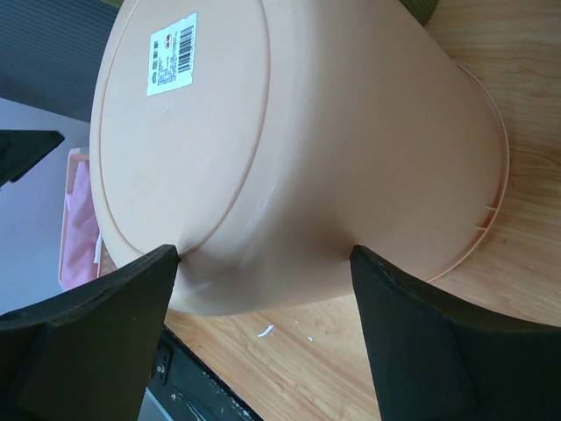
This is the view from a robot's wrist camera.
Q: hmm, the container at (316,131)... left of my hand or right?
A: right
